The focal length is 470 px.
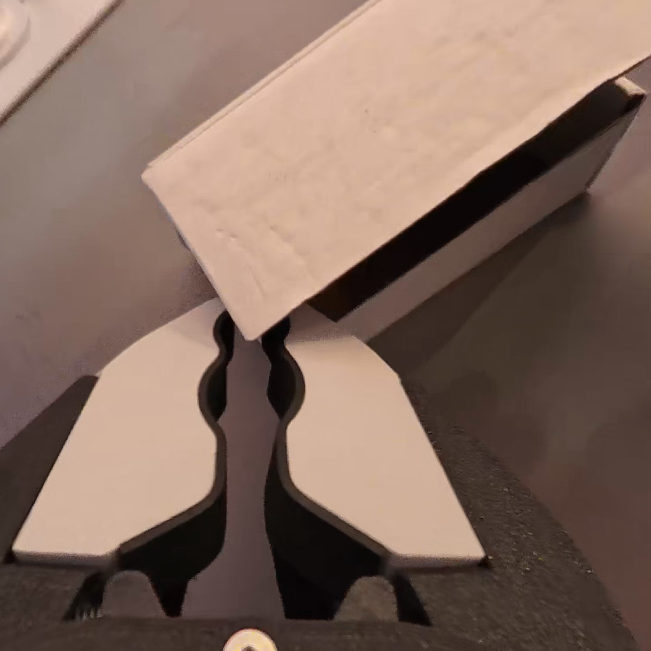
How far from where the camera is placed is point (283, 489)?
72 millimetres

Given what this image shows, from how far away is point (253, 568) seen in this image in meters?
0.191

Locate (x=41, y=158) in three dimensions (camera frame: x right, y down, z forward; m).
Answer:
(-0.194, -0.114, 0.294)

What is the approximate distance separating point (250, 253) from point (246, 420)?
12.8 centimetres

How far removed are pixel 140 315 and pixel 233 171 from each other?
0.517 ft

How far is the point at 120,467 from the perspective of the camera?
7.1 cm

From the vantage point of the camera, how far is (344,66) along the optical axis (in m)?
0.111

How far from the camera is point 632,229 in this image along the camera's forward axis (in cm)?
21.9

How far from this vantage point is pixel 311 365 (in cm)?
10.0

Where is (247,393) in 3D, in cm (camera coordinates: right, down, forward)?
(-3.8, 3.2, 21.7)

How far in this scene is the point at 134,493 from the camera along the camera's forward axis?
0.067 meters

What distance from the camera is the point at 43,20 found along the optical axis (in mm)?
341

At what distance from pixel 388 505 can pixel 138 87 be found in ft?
1.070

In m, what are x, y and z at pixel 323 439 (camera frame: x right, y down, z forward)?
(-0.001, 0.020, 0.082)

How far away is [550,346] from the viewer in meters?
0.206
